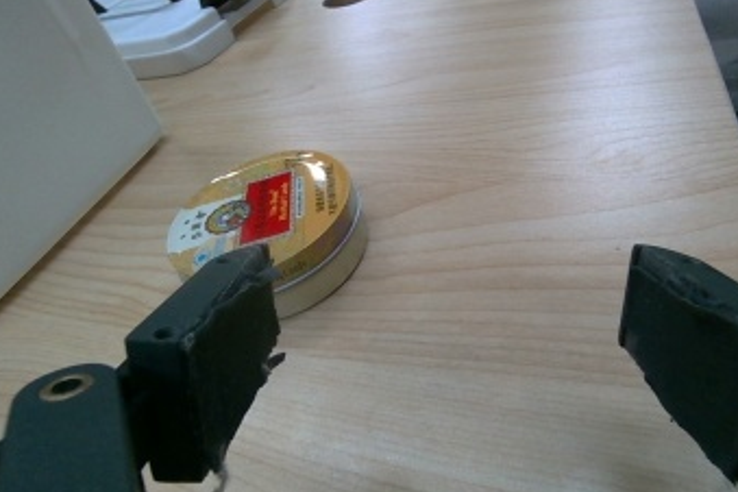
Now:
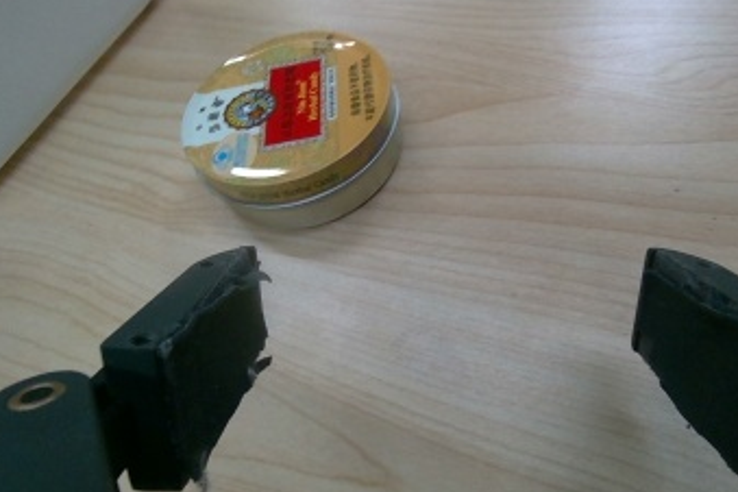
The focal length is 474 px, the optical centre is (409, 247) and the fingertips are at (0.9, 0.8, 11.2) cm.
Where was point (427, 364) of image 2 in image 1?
[396, 433]
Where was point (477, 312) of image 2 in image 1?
[443, 377]
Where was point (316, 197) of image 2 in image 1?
[287, 285]
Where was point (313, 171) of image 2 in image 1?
[281, 260]
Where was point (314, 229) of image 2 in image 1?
[288, 319]
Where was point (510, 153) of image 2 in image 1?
[465, 234]
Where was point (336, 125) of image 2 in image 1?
[303, 221]
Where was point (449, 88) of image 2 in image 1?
[408, 187]
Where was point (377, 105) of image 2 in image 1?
[339, 201]
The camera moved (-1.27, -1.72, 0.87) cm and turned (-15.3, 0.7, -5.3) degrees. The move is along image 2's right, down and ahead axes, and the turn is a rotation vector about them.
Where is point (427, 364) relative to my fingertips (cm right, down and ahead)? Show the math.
Match in image 1: (396, 433)
Lens distortion: small
Corrected for the turn = (396, 433) rotated by (15.3, -0.7, 5.3) degrees = (381, 296)
Parallax in y = 296 - 364 = -68 px
Pixels from centre = 296 - 247 = 49 px
Depth = (focal length * move down - pixels from centre * move ahead) / parallax = (474 * (-1.72) - 49 * 0.87) / (-68) = (-815.28 - 42.63) / (-68) = -857.91 / (-68) = 12.6 cm
Right of the camera = (x - centre x) * depth / focal length = (427 - 409) * 12.6 / 474 = 0.5 cm
Down from the camera = (y - centre y) * depth / focal length = (364 - 247) * 12.6 / 474 = 3.1 cm
From the fingertips = (right, down, depth) - fingertips = (0.5, 3.1, 12.6) - (0.9, 0.8, 11.2) = (-0.4, 2.3, 1.4) cm
Between the fingers? no
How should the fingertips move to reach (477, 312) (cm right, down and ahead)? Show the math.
Match in image 1: (443, 377)
Lens distortion: small
Corrected for the turn = (443, 377) rotated by (15.3, -0.7, 5.3) degrees = (430, 250)
Parallax in y = 250 - 312 = -62 px
Pixels from centre = 250 - 247 = 3 px
Depth = (focal length * move down - pixels from centre * move ahead) / parallax = (474 * (-1.72) - 3 * 0.87) / (-62) = (-815.28 - 2.61) / (-62) = -817.89 / (-62) = 13.2 cm
Right of the camera = (x - centre x) * depth / focal length = (477 - 409) * 13.2 / 474 = 1.9 cm
Down from the camera = (y - centre y) * depth / focal length = (312 - 247) * 13.2 / 474 = 1.8 cm
From the fingertips = (right, down, depth) - fingertips = (1.9, 1.8, 13.2) - (0.9, 0.8, 11.2) = (1.0, 1.0, 2.0) cm
Between the fingers? no
